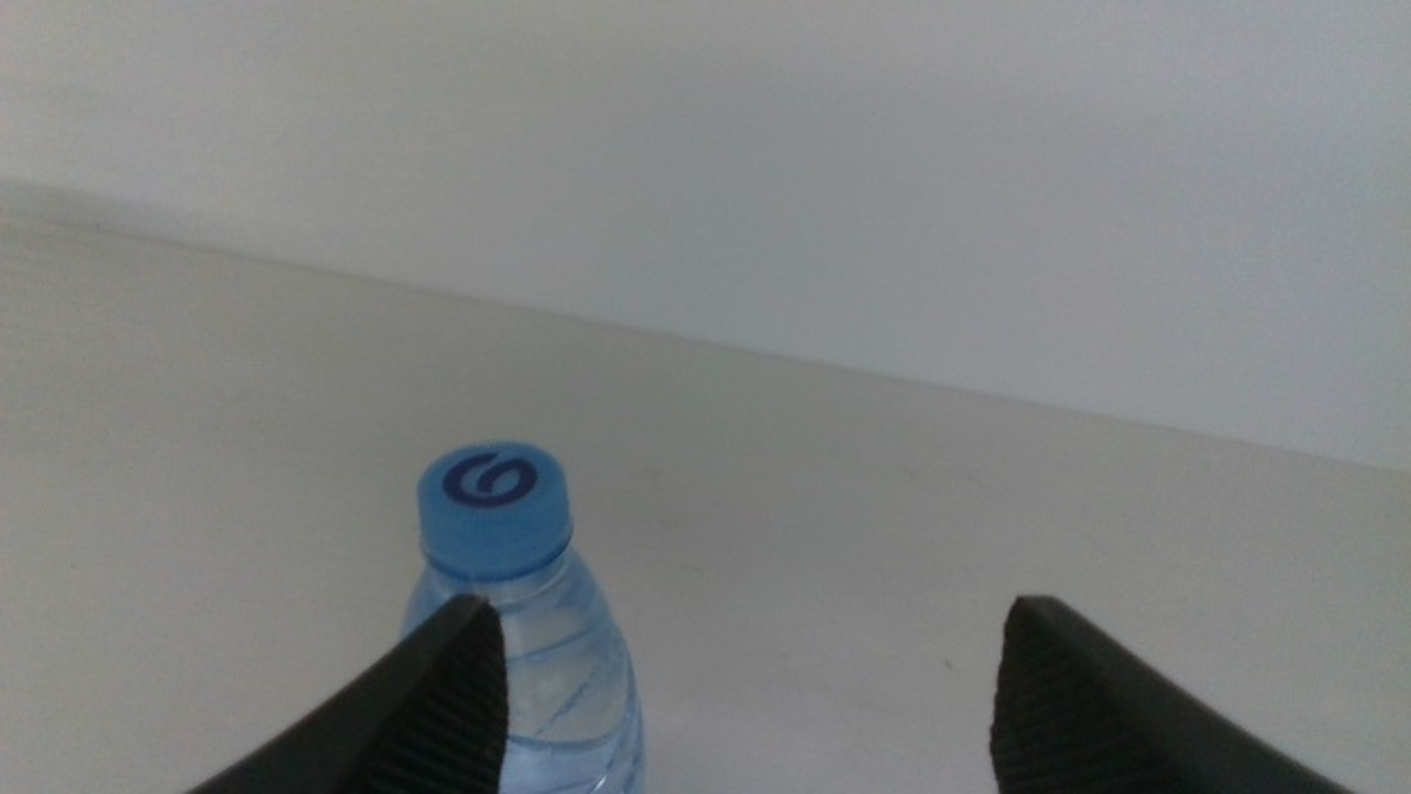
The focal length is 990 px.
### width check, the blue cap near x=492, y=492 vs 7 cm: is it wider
no

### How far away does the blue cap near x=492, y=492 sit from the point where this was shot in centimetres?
21.4

